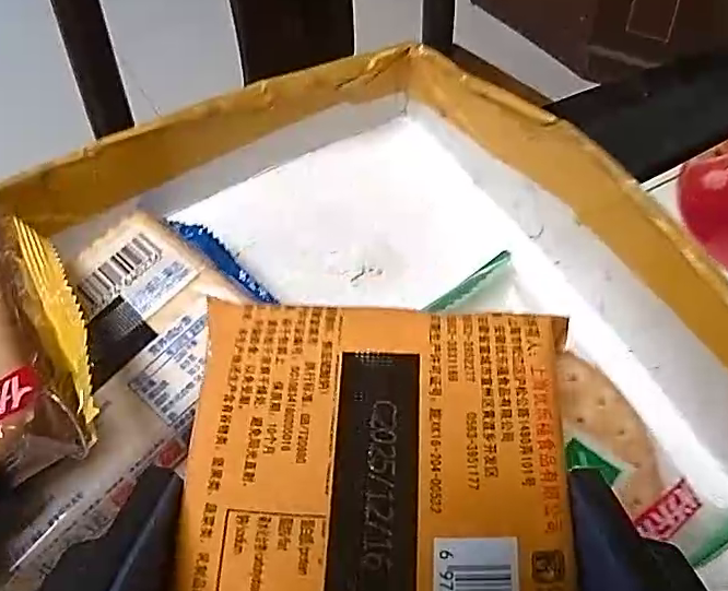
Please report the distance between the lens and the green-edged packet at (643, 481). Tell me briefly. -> Somewhere near 136 mm.
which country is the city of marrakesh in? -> marrakesh is in morocco.
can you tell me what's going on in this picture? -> a gripper is holding an orange packet with printed text on it, above an open box that has a few other wrapped snacks inside.
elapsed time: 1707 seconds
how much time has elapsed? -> 1707 seconds have elapsed.
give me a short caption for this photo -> a gripper picking an orange snack packet out of a box.
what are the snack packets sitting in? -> a shallow open box with a white inside
